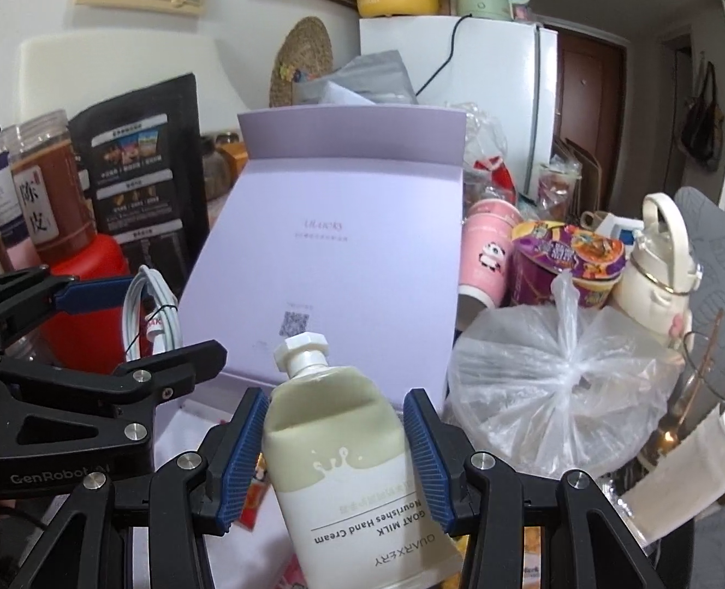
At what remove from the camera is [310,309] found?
0.239 metres

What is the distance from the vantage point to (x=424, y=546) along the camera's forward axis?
0.085 m

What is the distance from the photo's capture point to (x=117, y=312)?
0.702 ft

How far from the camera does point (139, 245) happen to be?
0.268m

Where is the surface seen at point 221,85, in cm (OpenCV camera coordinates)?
(-22.1, -34.3, 43.6)

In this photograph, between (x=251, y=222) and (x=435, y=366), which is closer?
(x=435, y=366)

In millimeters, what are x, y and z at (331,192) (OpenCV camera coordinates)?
(-26, -91, 289)

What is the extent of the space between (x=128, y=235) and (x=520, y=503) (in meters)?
0.344

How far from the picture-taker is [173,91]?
0.225 m

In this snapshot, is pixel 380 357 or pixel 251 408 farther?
pixel 380 357

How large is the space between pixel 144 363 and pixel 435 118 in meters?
0.282

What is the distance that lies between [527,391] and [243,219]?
0.868ft

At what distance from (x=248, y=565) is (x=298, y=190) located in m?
0.305

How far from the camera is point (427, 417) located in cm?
9.7

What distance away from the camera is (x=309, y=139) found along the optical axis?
303mm

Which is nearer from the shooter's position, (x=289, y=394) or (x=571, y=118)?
(x=289, y=394)

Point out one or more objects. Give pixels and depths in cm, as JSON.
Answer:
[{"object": "box lid", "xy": [337, 228], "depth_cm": 26.9}, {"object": "cream hand cream tube", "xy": [349, 469], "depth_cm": 9.8}, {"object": "knotted plastic bag", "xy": [556, 392], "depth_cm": 16.2}]

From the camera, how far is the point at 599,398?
5.96 inches
